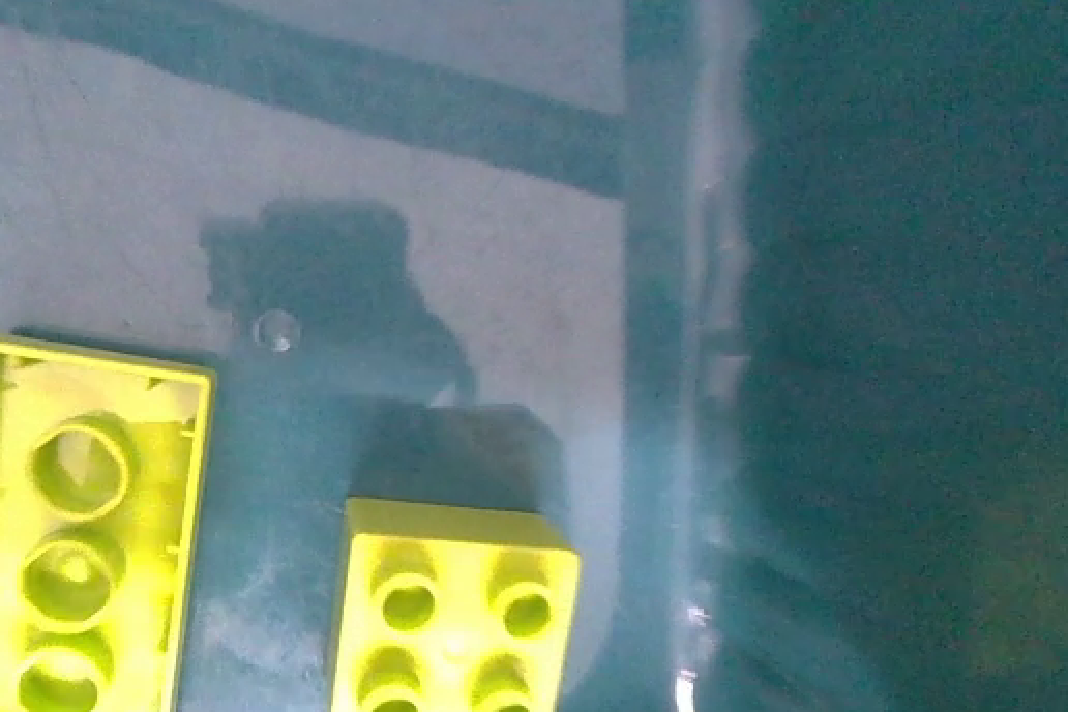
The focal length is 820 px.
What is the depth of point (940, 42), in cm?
8.9
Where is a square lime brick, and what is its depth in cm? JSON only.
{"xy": [454, 657], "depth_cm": 10.9}
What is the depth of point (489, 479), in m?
0.12
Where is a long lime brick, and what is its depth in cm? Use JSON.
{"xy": [67, 561], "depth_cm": 10.9}
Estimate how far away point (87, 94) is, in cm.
10.4
